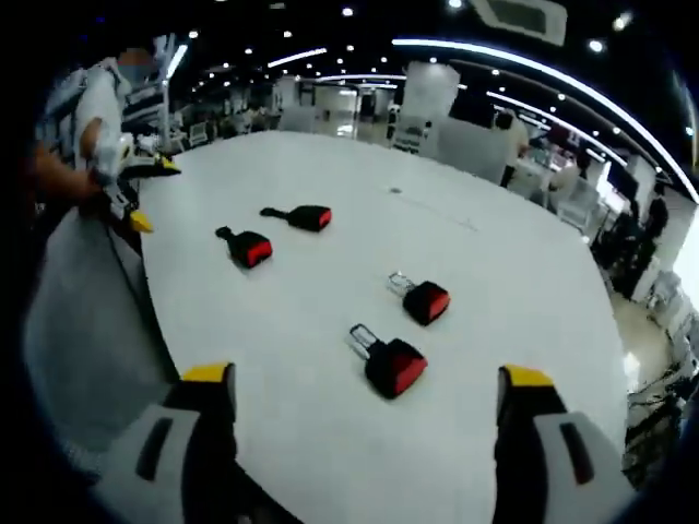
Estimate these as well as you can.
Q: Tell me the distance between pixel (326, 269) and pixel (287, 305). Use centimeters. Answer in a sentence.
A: distance from pixel (326, 269) to pixel (287, 305) is roughly 13.3 cm
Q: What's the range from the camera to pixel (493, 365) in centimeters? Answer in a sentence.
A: Pixel (493, 365) is at a depth of 27.2 cm.
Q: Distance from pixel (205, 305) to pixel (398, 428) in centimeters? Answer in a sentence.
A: A straight line from pixel (398, 428) to pixel (205, 305) would be 33.2 cm long.
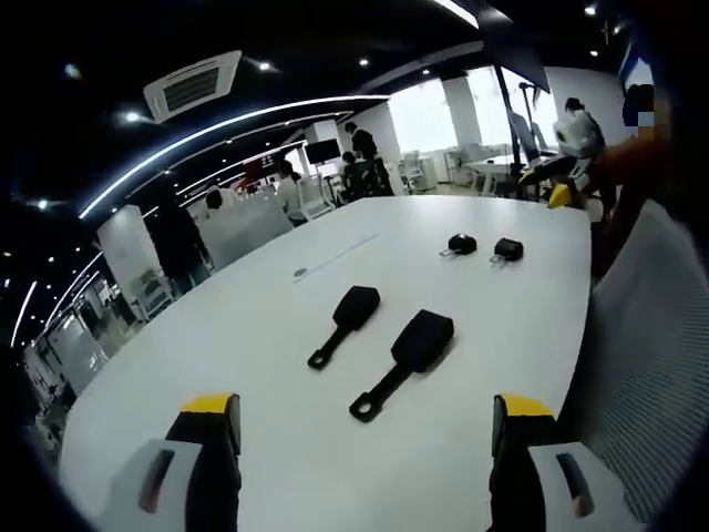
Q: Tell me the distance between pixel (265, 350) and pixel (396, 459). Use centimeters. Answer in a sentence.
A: distance from pixel (265, 350) to pixel (396, 459) is roughly 27.9 cm
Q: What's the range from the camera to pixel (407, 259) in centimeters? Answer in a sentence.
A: Pixel (407, 259) is at a depth of 48.2 cm.
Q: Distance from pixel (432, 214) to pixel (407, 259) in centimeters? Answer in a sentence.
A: A straight line from pixel (407, 259) to pixel (432, 214) would be 29.8 cm long.
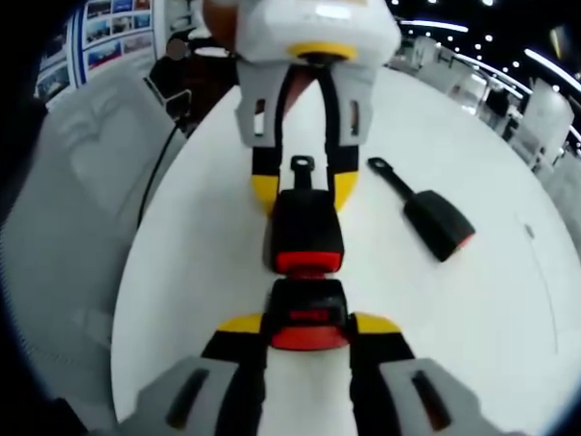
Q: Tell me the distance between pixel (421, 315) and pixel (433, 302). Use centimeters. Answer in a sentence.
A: distance from pixel (421, 315) to pixel (433, 302) is roughly 1.8 cm
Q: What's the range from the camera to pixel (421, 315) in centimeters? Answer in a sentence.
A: Pixel (421, 315) is at a depth of 12.4 cm.
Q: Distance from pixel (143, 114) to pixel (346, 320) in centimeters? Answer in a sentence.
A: A straight line from pixel (346, 320) to pixel (143, 114) would be 33.2 cm long.
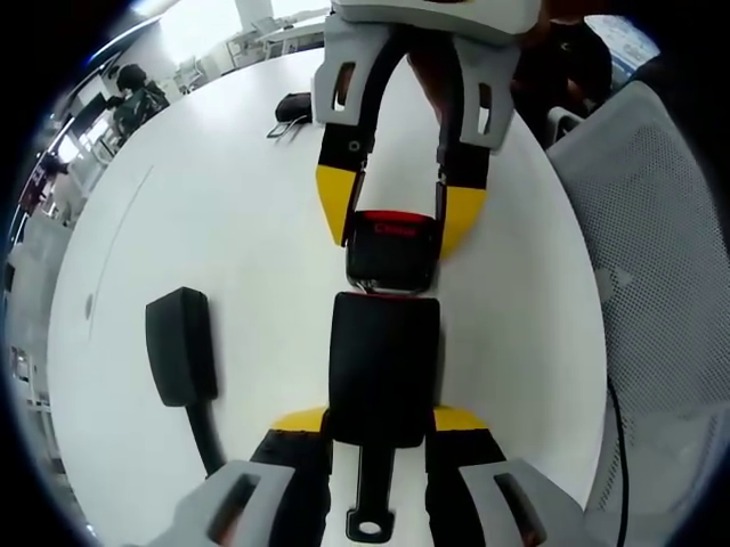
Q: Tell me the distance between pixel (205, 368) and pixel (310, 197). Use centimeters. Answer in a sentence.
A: distance from pixel (205, 368) to pixel (310, 197) is roughly 14.3 cm
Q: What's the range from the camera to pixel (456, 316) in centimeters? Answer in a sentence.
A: Pixel (456, 316) is at a depth of 13.7 cm.
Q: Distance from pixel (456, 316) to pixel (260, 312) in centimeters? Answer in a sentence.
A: A straight line from pixel (260, 312) to pixel (456, 316) would be 12.2 cm long.
